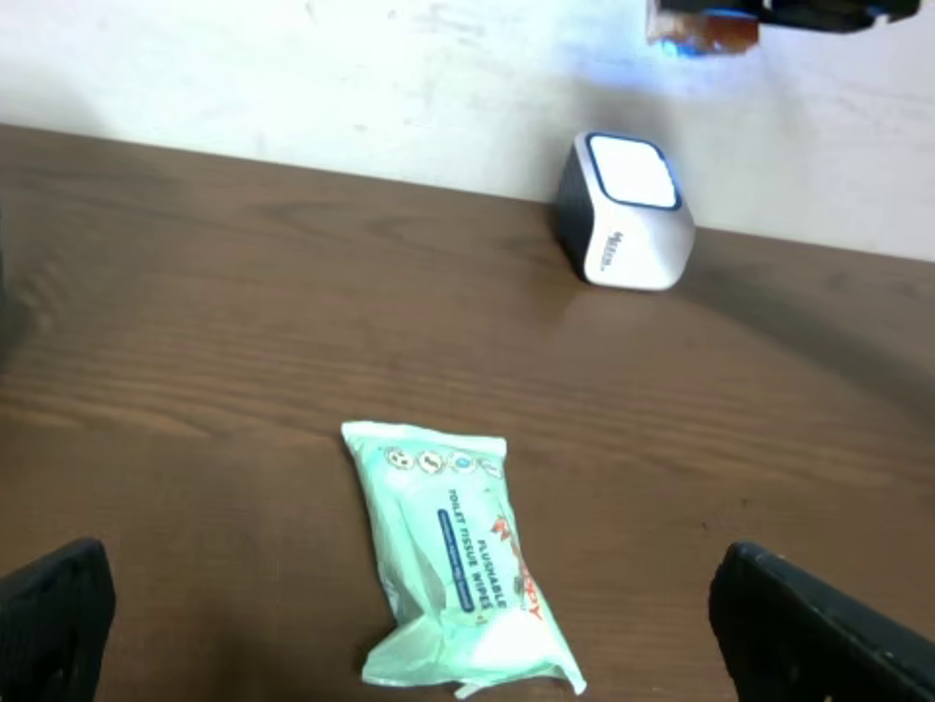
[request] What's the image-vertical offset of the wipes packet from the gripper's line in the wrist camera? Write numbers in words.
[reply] down by one hundred twenty-two millimetres
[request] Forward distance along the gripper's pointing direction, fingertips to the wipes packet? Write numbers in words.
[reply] ninety millimetres
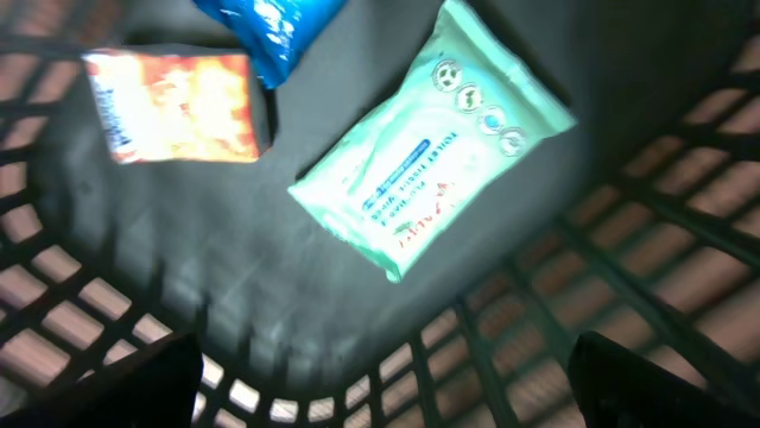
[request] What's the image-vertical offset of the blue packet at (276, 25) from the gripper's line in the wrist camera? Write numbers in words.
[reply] up by seventy-three millimetres
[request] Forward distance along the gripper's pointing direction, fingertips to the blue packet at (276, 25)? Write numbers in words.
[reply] one hundred thirty-two millimetres
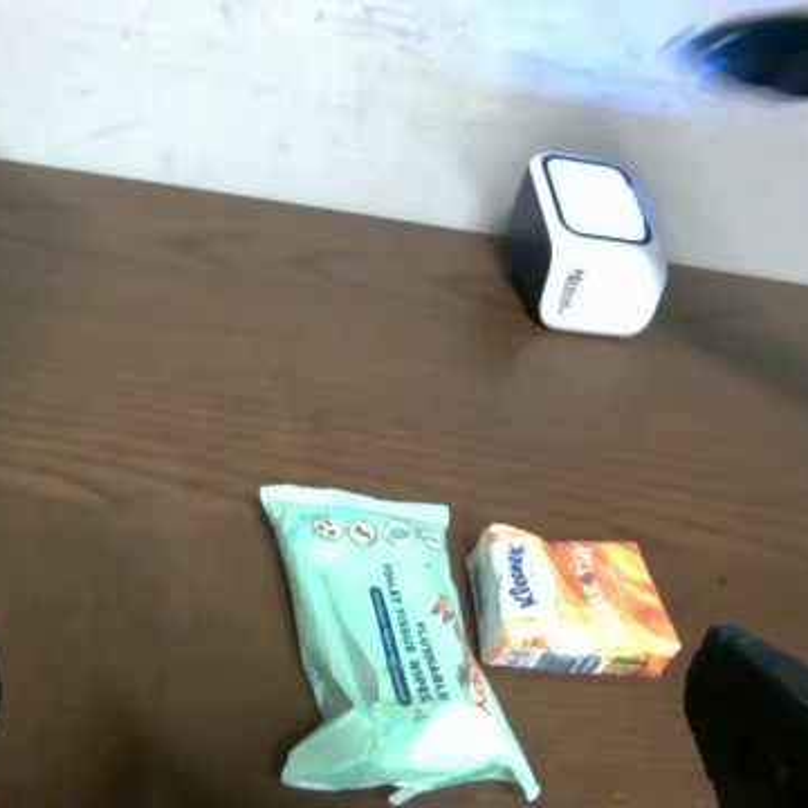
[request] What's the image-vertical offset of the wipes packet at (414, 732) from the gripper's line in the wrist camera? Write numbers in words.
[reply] down by one hundred twenty-two millimetres
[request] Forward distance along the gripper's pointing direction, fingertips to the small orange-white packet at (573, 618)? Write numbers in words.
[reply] one hundred forty-two millimetres
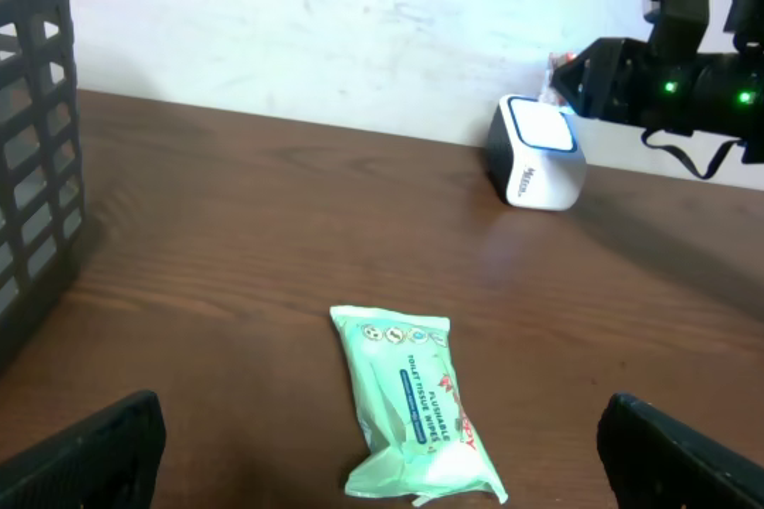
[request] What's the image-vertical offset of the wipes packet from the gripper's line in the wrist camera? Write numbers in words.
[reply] down by one hundred twenty-two millimetres
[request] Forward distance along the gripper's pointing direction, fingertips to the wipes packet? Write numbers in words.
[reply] ninety millimetres
